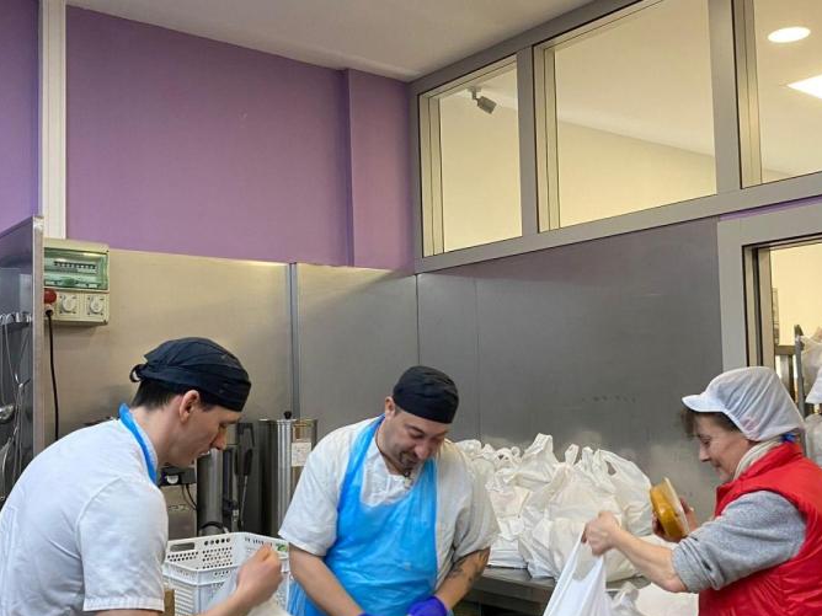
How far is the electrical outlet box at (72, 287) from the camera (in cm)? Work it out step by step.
Edge pixels: (76, 241), (76, 324)
True span ≈ 30.7 cm
Span in pixels = 324 - 241 = 83 px
Focal length ≈ 910 px
Distance = focal length × true span / span in pixels = 910 × 30.7 / 83 = 336.6 cm
